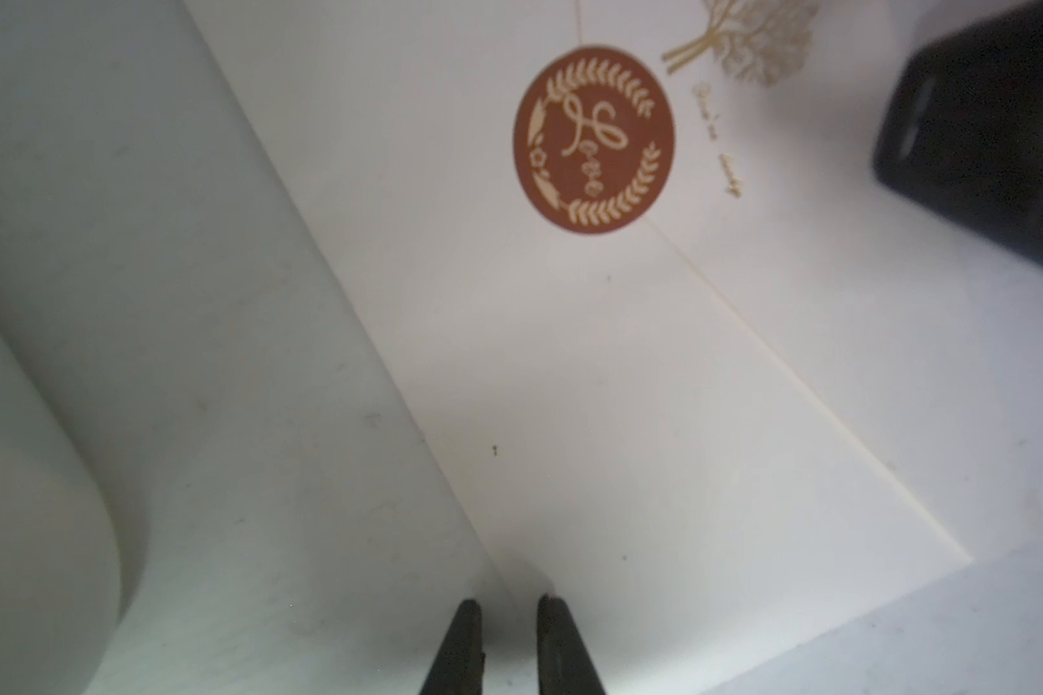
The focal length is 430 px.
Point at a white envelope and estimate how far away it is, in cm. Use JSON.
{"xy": [699, 395], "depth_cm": 8.4}
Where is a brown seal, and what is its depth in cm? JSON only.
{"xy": [596, 128], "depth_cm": 7.5}
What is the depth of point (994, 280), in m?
0.081
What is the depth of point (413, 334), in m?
0.081
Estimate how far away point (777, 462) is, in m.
0.087
